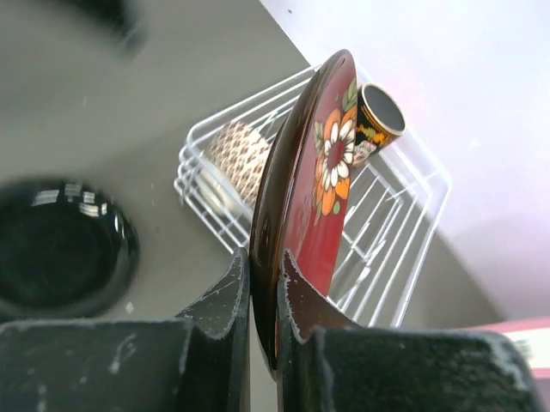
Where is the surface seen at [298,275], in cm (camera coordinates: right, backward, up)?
(0.8, -10.8, -2.2)

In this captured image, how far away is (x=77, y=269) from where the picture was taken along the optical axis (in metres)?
0.319

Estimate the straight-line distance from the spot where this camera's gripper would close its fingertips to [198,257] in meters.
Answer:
0.268

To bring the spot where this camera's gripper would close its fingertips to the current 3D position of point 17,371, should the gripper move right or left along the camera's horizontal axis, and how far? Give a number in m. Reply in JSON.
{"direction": "left", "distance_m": 0.020}

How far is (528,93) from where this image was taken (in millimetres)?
540

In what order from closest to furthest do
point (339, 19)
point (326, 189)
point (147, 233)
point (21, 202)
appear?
1. point (326, 189)
2. point (21, 202)
3. point (147, 233)
4. point (339, 19)

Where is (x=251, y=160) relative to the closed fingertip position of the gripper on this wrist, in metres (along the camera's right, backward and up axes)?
(-0.020, -0.197, 0.069)

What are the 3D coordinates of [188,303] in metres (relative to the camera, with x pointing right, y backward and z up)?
(-0.095, -0.371, -0.105)

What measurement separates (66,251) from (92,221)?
0.038m

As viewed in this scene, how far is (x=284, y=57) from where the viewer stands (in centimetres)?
67.5

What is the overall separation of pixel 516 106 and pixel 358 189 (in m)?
0.291

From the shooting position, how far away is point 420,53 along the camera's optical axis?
0.598 meters

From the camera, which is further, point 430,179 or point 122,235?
point 430,179

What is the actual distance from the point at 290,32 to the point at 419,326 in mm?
633

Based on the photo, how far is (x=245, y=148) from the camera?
1.125 feet

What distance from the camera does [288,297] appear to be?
0.295ft

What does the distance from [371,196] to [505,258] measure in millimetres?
323

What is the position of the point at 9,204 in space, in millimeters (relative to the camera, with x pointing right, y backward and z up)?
(-243, -304, 4)

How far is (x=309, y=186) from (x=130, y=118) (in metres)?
0.335

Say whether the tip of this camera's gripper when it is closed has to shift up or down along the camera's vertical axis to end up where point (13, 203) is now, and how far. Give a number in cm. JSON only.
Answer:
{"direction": "up", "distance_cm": 2.5}

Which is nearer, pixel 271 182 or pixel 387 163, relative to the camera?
pixel 271 182

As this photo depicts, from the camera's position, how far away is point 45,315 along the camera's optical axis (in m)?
0.280

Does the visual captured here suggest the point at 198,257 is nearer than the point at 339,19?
Yes

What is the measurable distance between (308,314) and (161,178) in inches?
14.62

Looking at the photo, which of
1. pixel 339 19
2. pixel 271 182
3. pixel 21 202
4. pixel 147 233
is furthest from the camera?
pixel 339 19

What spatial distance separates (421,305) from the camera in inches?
23.72

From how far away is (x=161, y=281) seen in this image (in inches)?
14.35
